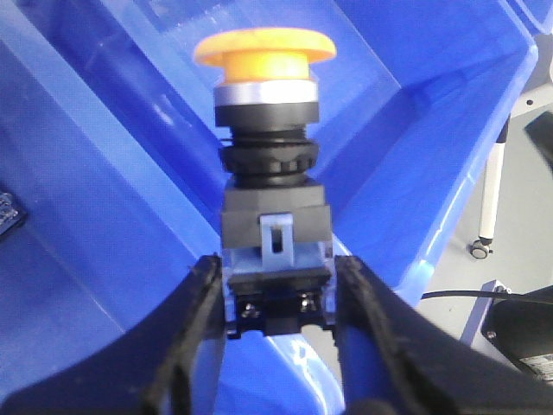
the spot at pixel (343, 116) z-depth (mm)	523
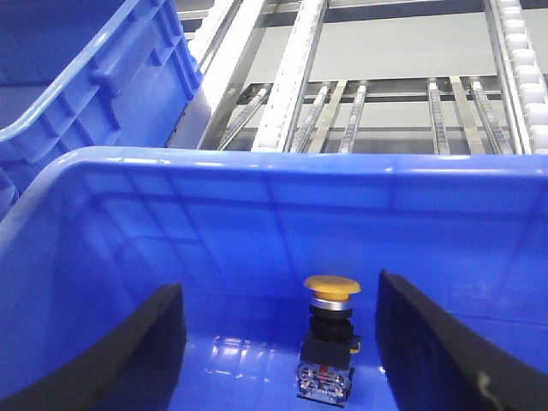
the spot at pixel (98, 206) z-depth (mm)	275
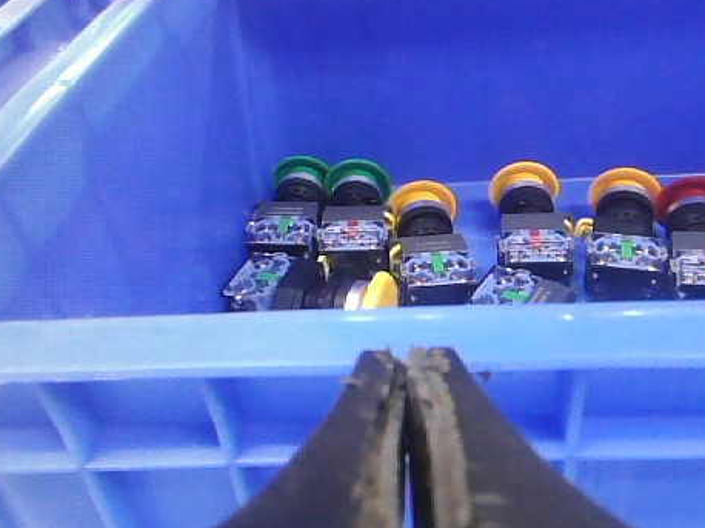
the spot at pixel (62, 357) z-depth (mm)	135
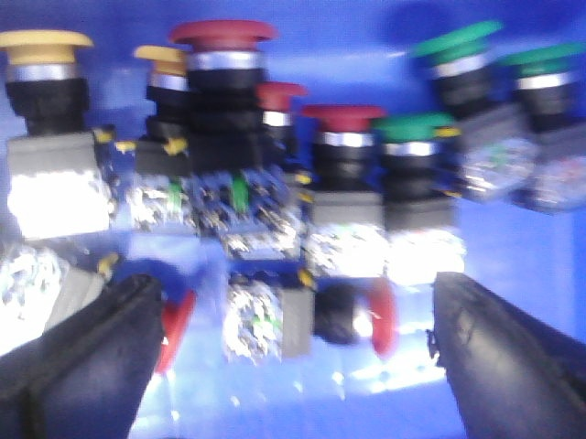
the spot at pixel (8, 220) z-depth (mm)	172
